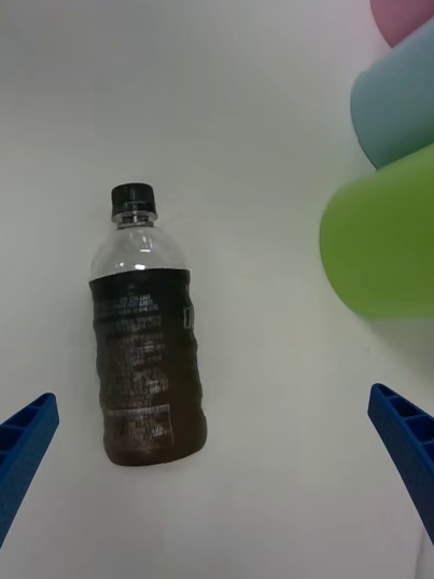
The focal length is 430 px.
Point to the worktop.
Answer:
[260,127]

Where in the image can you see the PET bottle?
(148, 366)

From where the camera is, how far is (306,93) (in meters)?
0.434

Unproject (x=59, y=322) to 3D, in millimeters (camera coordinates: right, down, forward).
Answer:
(-111, 24, 298)

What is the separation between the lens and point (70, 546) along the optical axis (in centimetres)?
28.7

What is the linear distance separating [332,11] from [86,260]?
400mm

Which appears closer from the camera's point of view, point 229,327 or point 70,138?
point 70,138

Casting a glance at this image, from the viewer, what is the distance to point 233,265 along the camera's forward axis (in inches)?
14.57

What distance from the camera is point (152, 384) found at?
10.16 inches

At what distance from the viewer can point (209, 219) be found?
0.364 meters

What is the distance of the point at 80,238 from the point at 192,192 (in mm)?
104

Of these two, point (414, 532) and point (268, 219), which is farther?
point (414, 532)

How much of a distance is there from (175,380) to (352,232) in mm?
217

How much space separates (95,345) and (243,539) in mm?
202

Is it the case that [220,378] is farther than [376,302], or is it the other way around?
[376,302]

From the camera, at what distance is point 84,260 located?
31.0 centimetres

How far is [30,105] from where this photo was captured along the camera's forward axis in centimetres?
30.4

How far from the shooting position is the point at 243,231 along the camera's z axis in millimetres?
379

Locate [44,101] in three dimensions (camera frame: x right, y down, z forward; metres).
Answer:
(-0.128, -0.140, 0.308)
